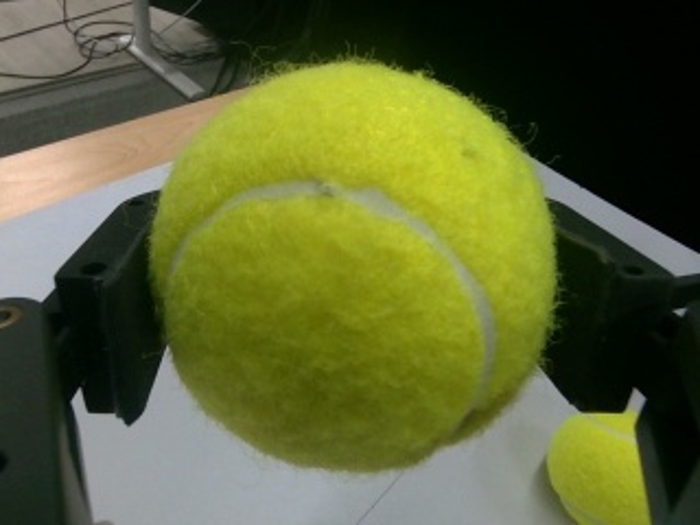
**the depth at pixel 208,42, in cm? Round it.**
208 centimetres.

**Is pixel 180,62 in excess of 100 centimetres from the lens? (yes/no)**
Yes.

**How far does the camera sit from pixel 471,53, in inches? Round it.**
46 inches.

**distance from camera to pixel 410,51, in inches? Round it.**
52 inches.

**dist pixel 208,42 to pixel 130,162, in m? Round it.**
1.94 metres.

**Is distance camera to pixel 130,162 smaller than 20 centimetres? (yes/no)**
No.

